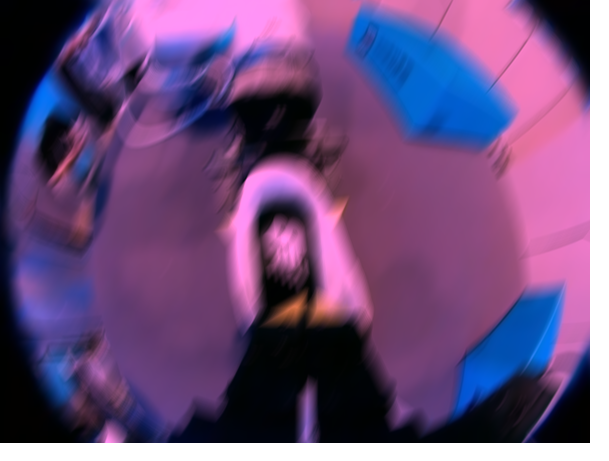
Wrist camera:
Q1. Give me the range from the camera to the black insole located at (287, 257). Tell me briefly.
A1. Somewhere near 0.165 meters.

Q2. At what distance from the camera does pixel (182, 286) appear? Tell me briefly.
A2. 0.199 meters.

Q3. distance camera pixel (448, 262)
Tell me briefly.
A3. Depth: 0.235 meters.

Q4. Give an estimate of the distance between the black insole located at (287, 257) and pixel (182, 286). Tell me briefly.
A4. Best guess: 0.153 meters.

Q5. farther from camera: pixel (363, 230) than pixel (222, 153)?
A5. Yes

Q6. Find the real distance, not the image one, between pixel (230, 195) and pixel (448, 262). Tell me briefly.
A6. Around 0.304 meters.

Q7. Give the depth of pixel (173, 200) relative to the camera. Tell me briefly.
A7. Approximately 0.224 meters.

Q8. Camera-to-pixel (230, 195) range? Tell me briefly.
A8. 0.172 meters or so.

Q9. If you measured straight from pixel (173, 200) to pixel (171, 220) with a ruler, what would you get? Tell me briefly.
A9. approx 0.028 meters

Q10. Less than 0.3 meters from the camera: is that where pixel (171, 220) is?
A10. Yes

